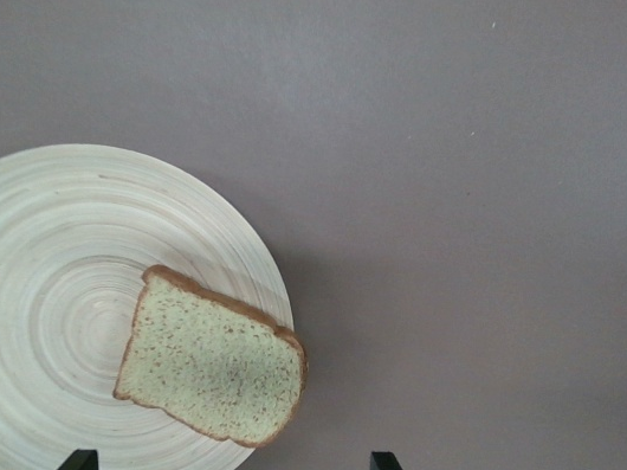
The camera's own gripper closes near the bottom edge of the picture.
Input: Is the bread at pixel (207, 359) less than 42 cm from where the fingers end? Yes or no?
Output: Yes.
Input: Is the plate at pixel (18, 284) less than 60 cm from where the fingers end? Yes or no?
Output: Yes.
